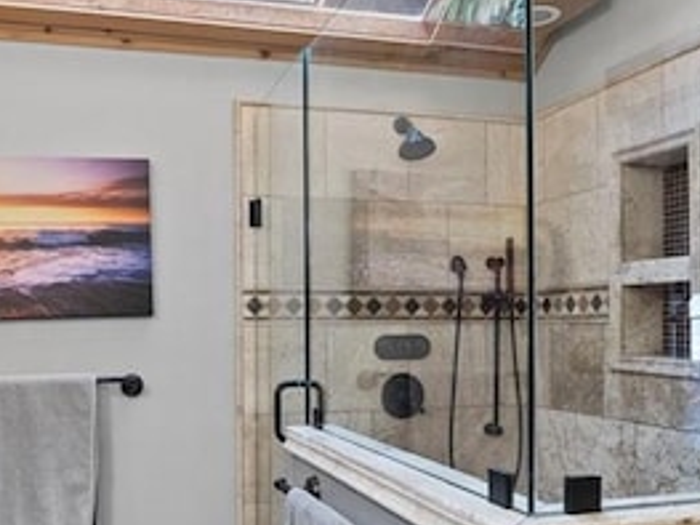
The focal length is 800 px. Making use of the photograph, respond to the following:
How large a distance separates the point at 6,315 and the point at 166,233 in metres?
0.57

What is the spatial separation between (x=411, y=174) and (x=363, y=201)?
180 millimetres

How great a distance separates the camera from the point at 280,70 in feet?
9.15

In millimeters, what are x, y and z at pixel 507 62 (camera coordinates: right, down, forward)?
(348, -443, 1885)

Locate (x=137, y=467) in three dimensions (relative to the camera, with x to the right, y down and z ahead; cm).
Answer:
(-71, 68, 254)

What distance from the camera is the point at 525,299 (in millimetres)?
1791

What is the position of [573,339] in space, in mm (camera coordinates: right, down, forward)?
(593, 214, 2184)

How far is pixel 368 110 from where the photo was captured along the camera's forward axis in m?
2.56

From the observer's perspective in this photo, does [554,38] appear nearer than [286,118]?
Yes

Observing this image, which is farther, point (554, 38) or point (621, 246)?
point (621, 246)

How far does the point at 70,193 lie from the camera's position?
252 centimetres

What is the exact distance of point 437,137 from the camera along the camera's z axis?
2485mm

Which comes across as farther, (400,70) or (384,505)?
(400,70)

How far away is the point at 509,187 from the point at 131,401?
4.58ft

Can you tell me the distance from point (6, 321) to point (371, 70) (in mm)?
1389

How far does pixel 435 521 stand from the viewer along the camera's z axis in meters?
1.24

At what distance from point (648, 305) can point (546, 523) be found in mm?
1437

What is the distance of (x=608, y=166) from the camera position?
239 centimetres

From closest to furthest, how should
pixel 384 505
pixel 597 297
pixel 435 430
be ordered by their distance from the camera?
1. pixel 384 505
2. pixel 435 430
3. pixel 597 297

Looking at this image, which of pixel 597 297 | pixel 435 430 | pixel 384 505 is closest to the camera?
pixel 384 505

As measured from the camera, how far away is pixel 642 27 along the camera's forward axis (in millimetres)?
2422

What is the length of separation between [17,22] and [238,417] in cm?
144

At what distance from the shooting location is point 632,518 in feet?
3.70
